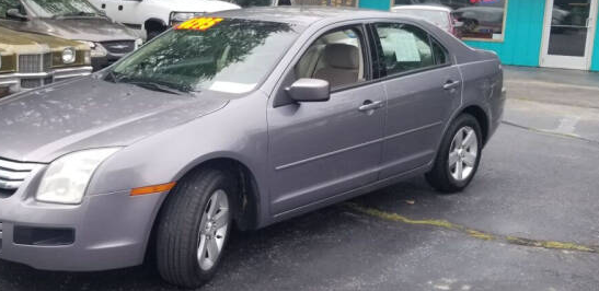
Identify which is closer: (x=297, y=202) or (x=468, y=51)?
(x=297, y=202)

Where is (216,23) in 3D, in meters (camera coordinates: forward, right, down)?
(5.42, -0.60, -0.89)

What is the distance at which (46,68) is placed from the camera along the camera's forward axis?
29.2 ft

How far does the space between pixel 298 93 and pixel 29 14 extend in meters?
8.04

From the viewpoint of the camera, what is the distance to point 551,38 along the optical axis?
18.9m

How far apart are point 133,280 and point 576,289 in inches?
101

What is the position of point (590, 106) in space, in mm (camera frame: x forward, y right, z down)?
(12372, 4710, -629)

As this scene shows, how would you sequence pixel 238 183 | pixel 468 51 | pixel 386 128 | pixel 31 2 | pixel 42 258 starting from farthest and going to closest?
pixel 31 2
pixel 468 51
pixel 386 128
pixel 238 183
pixel 42 258

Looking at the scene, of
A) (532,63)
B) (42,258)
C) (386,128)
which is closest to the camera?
(42,258)

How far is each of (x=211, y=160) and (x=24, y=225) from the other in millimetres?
1043

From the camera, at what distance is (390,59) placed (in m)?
5.55

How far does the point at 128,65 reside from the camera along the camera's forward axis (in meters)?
5.31

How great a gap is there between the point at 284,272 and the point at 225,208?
1.81ft

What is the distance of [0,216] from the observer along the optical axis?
3.62 meters

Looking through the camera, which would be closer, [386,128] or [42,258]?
[42,258]

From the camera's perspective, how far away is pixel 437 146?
5978 mm

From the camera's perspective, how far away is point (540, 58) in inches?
751

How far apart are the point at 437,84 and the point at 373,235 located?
4.57 ft

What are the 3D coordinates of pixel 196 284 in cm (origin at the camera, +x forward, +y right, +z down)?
(409, -56, 77)

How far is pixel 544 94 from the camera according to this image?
1373 cm

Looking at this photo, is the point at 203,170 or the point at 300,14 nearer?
the point at 203,170

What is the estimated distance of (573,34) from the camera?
18642 millimetres

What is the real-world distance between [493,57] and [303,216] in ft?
8.12
